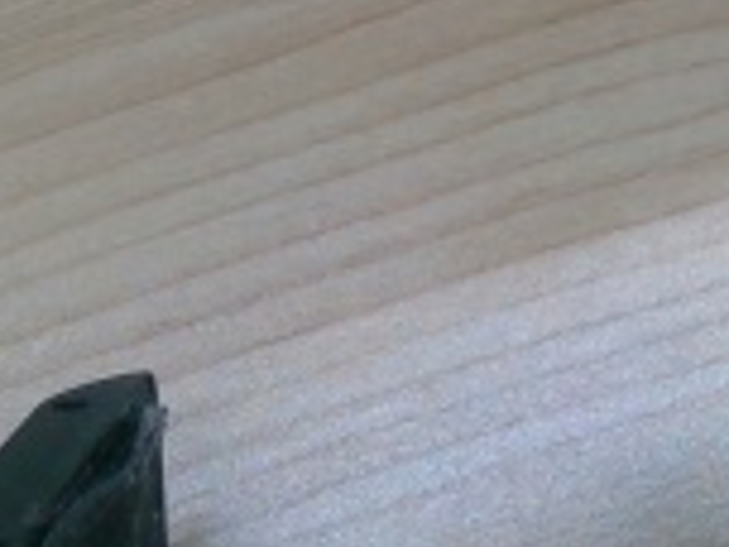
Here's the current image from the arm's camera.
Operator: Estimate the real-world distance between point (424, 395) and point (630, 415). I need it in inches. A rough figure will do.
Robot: They're about 1 inch apart.
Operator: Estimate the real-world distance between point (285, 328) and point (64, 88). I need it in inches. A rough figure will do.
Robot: They're about 2 inches apart.
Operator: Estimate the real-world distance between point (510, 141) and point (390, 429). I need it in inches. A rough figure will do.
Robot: They're about 2 inches apart.
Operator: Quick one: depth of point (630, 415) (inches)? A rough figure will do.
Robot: About 5 inches.
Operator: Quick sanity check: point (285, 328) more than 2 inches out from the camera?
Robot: Yep.
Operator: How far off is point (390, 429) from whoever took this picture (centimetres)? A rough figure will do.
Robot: It's about 12 centimetres away.
